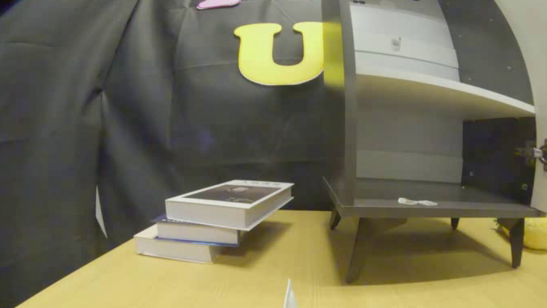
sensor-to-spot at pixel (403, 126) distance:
23 in
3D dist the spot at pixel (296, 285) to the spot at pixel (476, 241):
19 in
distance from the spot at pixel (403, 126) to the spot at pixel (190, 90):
27 in
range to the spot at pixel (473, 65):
20 in
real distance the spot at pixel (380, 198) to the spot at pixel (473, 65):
22 in
